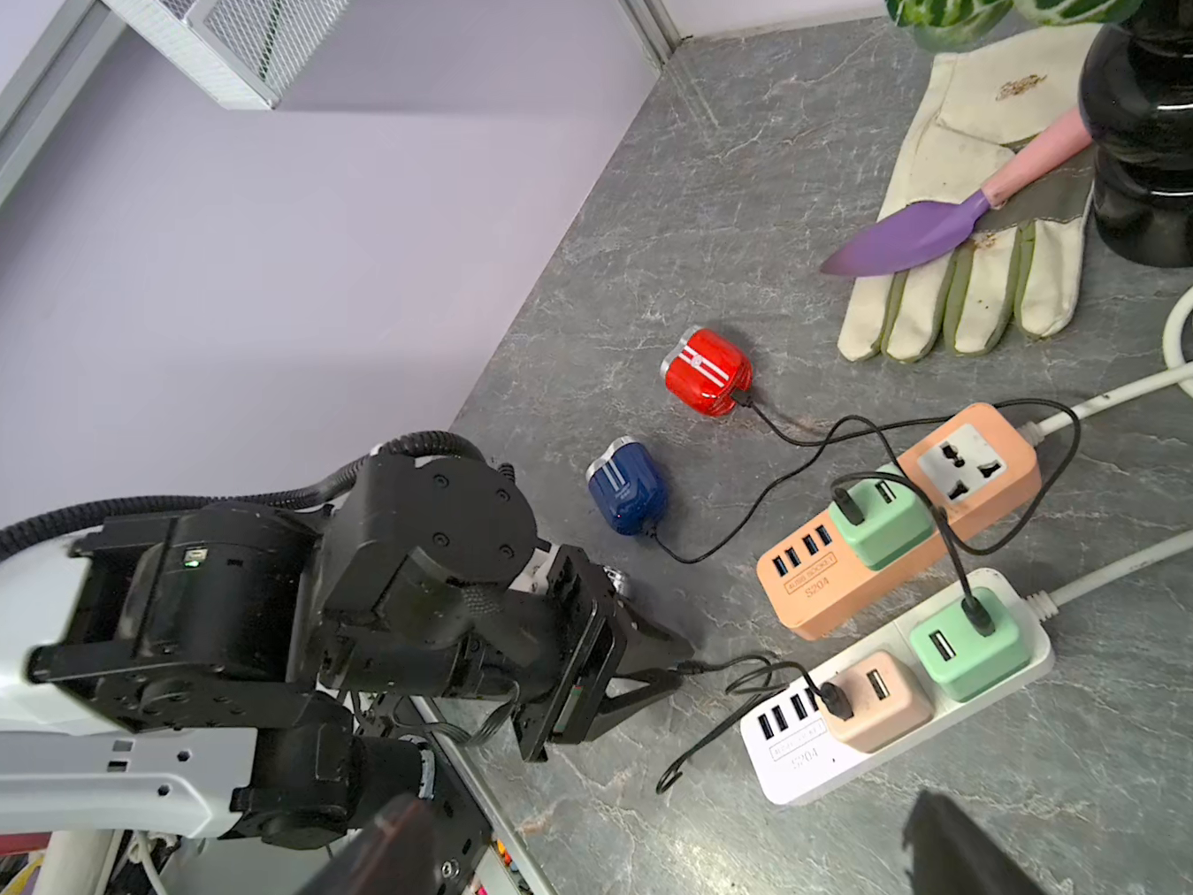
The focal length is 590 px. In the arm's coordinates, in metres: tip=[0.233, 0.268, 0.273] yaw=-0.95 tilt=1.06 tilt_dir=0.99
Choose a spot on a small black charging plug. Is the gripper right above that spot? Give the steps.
Small black charging plug: pixel (696, 667)
Where the gripper would land: (954, 838)
Offset right in the picture ≈ -0.139 m
Offset up in the picture ≈ 0.092 m
Picture right, in the arm's axes = (cos(yaw), sin(yaw)) = (cos(-0.95), sin(-0.95)) = (0.582, -0.813)
Picture up, in the arm's axes = (-sin(yaw), cos(yaw)) = (0.813, 0.582)
Move = offset right × picture right + offset up × picture up = -0.139 × (0.582, -0.813) + 0.092 × (0.813, 0.582) = (-0.006, 0.167) m
Goal = tip + move = (0.233, 0.268) + (-0.006, 0.167) = (0.227, 0.435) m
Length of the move = √((-0.006)² + 0.167²) = 0.167 m
Lined up (within 0.02 m)? 0.167 ≥ 0.02, so no
